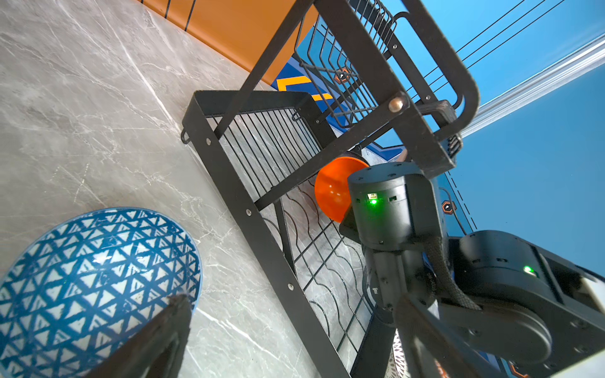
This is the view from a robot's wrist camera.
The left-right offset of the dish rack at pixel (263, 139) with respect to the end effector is 2.2 inches left.
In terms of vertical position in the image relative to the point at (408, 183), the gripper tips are further down.
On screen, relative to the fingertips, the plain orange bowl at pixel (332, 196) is higher.
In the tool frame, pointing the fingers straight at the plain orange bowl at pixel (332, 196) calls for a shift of 2.9 inches right and 4.0 inches down.
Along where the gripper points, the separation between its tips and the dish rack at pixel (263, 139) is 13.5 inches.
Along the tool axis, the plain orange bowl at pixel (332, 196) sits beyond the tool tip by 10.9 inches.
